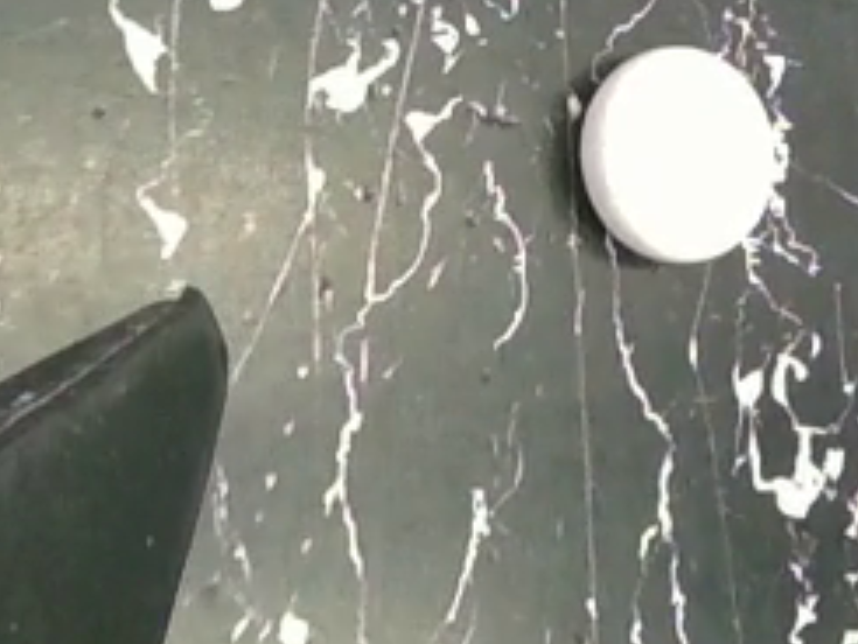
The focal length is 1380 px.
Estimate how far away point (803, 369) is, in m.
0.349
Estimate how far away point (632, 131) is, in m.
0.303
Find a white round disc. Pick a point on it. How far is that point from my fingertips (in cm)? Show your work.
Where the fingertips would meet: pixel (620, 342), depth ≈ 14.9 cm
White round disc: pixel (681, 148), depth ≈ 31.1 cm
Forward = object depth - fingertip depth = 31.1 - 14.9 = 16.2 cm
Right of the fingertips ≈ 1.2 cm
Down from the fingertips ≈ -2.3 cm
Distance = √(forward² + right² + down²) = √(16.2² + 1.2² + (-2.3)²) = 16.4 cm
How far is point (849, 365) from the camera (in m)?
0.358
